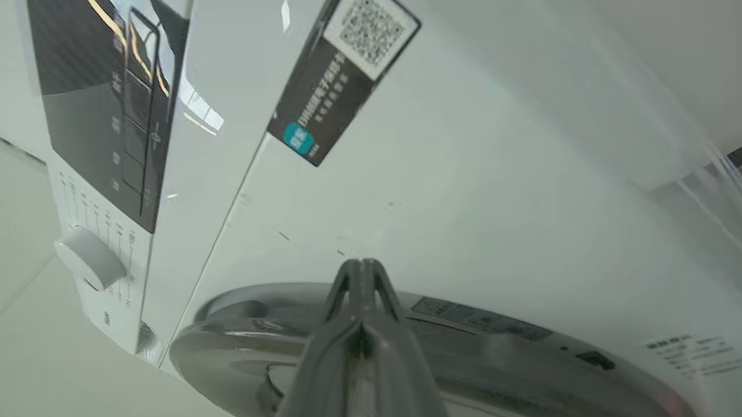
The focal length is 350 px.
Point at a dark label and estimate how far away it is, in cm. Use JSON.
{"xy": [341, 76], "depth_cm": 13.7}
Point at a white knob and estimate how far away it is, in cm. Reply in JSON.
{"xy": [89, 258], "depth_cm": 29.5}
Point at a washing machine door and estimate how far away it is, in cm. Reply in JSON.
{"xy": [508, 381], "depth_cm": 17.8}
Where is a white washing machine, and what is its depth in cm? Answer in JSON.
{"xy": [474, 197], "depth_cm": 15.2}
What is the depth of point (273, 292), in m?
0.259
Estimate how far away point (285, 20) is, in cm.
13.0
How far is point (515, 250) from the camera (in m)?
0.164
